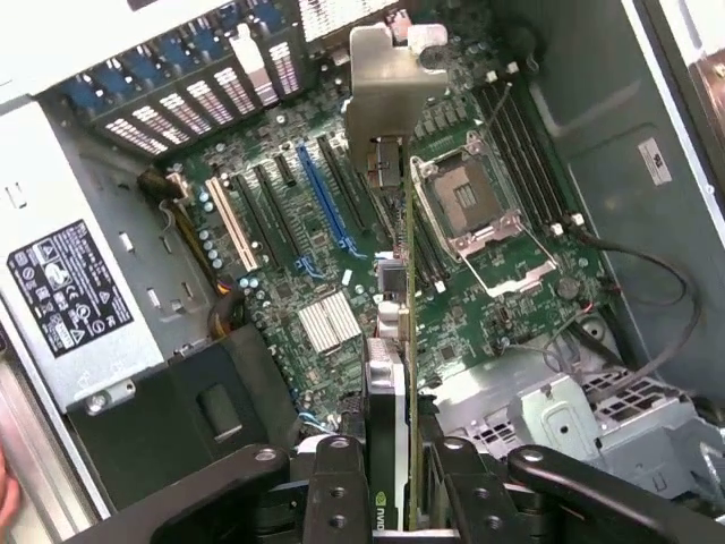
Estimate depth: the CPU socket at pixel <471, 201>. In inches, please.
15.7 in

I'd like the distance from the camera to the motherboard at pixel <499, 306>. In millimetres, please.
405 mm

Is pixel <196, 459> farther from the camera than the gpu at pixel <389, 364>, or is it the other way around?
Pixel <196, 459>

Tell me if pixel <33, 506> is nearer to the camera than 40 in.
Yes

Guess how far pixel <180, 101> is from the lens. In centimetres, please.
31.1 cm

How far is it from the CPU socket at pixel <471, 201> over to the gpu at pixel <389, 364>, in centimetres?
29.3 cm

